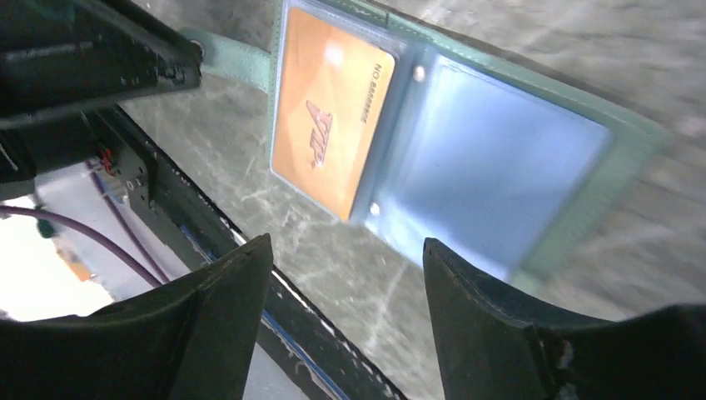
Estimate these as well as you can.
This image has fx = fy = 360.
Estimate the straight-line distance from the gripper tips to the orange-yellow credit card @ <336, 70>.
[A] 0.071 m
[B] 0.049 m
A
